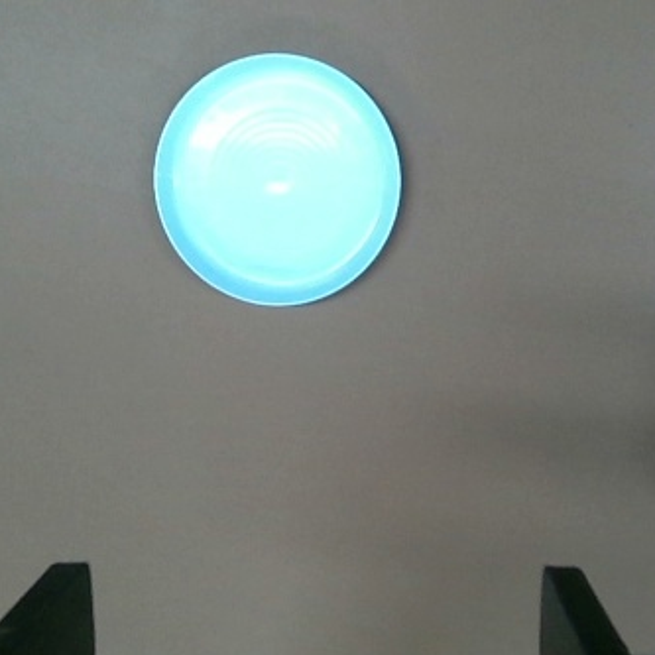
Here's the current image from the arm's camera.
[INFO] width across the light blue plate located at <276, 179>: 0.183 m
